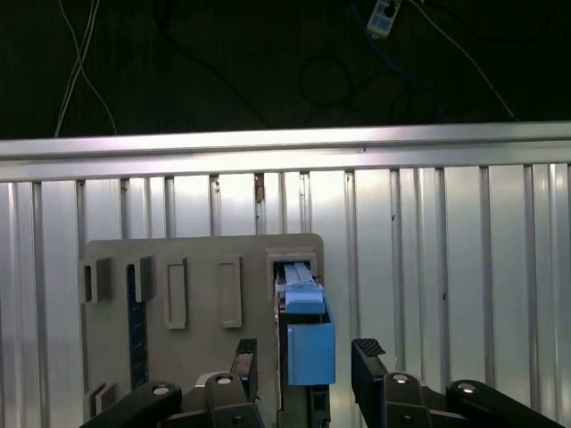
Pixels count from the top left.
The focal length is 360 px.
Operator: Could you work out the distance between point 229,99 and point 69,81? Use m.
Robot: Roughly 0.537 m.
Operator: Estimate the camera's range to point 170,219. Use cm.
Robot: 31.5 cm from the camera.
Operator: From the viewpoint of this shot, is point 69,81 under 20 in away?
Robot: no
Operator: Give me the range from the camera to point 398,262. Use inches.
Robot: Depth: 12.5 in.
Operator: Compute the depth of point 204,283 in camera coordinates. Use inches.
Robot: Somewhere near 12.0 in.
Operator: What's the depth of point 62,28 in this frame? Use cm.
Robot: I'd say 115.9 cm.
